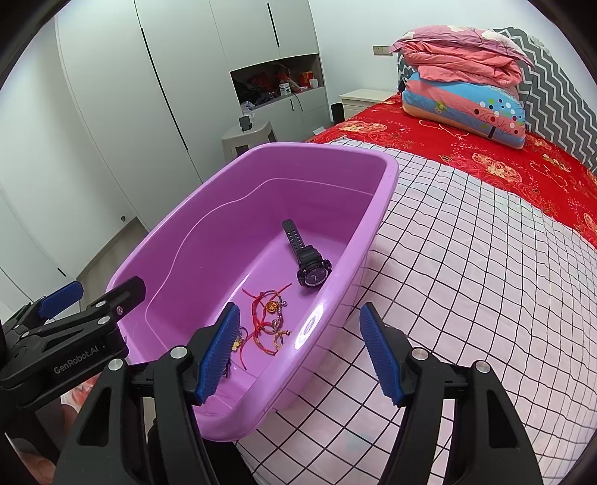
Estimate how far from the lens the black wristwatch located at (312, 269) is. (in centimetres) 33.5 centimetres, roughly.
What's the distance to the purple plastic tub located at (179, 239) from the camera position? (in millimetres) The camera is 292 millimetres from the purple plastic tub located at (179, 239).
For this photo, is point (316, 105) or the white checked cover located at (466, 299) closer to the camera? The white checked cover located at (466, 299) sits closer.
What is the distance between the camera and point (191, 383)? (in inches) I'd say 2.6 inches.
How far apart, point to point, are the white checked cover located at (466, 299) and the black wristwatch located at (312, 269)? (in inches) Close to 10.6 inches.
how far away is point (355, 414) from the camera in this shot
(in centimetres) 24.0 centimetres.
